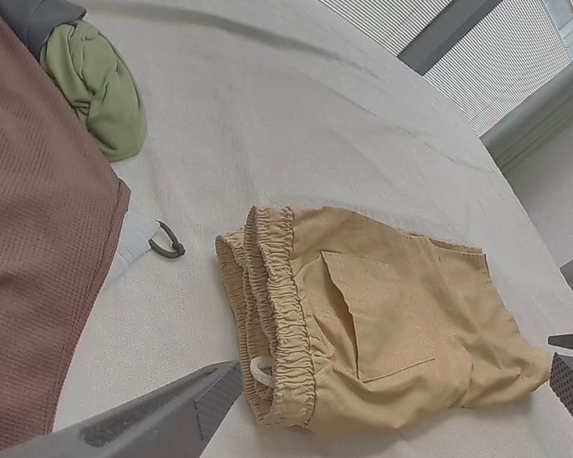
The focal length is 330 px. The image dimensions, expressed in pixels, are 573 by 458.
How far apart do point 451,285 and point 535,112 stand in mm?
1765

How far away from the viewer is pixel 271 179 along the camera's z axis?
14.43 inches

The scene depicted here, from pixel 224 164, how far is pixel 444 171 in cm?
58.3

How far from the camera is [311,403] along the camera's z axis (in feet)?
0.676

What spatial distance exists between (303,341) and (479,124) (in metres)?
2.014

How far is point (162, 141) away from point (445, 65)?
1.537 metres

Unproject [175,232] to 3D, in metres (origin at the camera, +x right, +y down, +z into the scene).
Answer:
(-0.089, 0.003, 0.274)

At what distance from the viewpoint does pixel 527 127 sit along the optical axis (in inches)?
62.23

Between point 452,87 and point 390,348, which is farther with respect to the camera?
point 452,87

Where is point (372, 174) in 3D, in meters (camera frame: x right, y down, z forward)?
(0.130, -0.085, 0.498)

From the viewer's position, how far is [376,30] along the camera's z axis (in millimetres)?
1302

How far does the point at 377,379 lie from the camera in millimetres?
253

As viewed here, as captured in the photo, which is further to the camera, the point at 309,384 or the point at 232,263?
the point at 232,263

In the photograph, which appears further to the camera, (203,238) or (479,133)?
(479,133)

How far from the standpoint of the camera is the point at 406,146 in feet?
2.156

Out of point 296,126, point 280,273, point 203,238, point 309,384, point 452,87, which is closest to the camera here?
point 309,384

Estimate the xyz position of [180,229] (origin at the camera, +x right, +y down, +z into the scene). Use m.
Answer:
(-0.087, 0.001, 0.278)

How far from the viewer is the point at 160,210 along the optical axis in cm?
27.7

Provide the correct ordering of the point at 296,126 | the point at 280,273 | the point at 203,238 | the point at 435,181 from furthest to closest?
the point at 435,181
the point at 296,126
the point at 203,238
the point at 280,273

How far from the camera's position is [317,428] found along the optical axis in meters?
0.218

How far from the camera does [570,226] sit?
5.186 feet

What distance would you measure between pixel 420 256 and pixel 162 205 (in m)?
0.324

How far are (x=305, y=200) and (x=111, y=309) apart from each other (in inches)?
8.92
